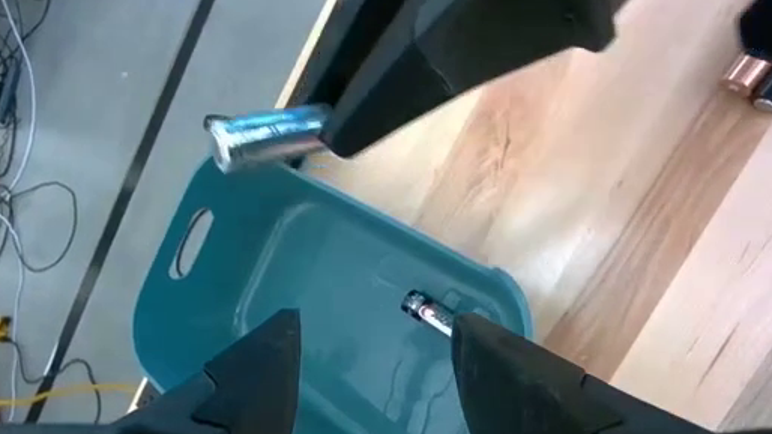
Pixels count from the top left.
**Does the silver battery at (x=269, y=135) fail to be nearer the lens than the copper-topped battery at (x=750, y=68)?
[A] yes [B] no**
B

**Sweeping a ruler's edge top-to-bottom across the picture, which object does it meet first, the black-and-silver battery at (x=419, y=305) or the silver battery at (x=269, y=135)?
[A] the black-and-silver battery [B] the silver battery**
B

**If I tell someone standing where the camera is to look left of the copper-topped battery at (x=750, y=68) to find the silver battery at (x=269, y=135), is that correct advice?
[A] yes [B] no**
A

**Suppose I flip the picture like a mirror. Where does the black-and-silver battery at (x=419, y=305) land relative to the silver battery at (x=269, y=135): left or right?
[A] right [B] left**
B

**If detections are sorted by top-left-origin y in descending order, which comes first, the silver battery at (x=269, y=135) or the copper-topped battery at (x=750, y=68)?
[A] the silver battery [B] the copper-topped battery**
A

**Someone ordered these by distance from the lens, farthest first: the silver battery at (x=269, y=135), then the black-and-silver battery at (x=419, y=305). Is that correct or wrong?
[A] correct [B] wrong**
B

